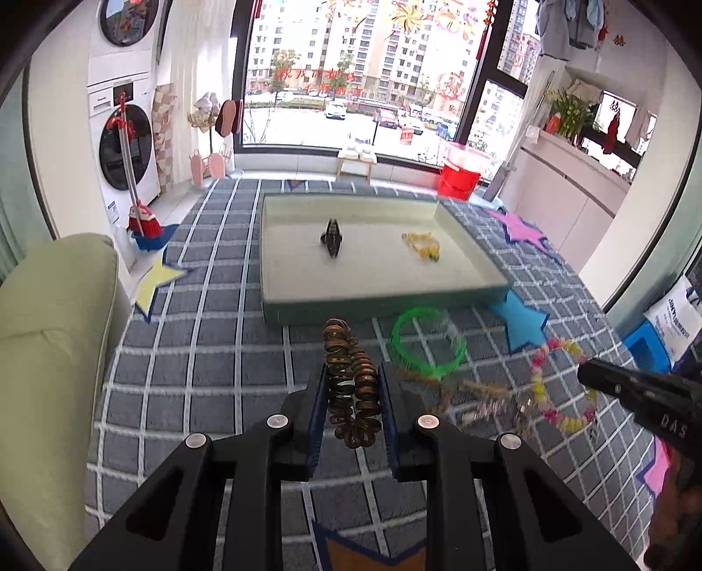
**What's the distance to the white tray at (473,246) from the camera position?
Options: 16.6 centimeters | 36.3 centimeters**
36.3 centimeters

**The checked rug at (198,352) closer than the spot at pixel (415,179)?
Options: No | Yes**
Yes

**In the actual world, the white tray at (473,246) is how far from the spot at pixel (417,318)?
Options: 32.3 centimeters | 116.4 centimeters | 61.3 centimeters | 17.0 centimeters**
17.0 centimeters

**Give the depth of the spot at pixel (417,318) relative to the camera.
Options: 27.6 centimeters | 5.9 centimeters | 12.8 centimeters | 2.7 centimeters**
27.6 centimeters

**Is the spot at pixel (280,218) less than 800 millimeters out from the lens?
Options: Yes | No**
Yes

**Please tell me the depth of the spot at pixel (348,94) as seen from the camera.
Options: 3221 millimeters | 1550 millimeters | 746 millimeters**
1550 millimeters

